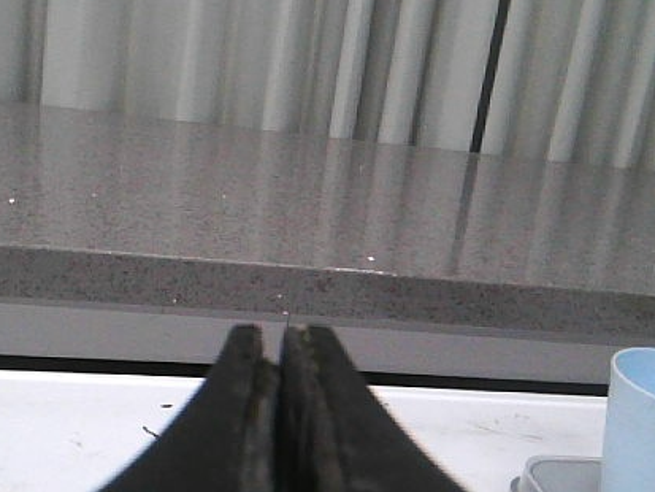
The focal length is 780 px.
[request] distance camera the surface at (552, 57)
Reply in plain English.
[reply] The depth is 49 in.
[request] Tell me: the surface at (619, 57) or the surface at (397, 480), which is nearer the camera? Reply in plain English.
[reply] The surface at (397, 480), it seems.
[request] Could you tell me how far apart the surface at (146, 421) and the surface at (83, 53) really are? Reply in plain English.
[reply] 29 in or so.
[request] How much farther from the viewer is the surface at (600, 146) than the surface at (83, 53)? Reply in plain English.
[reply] It's 9 in farther away.
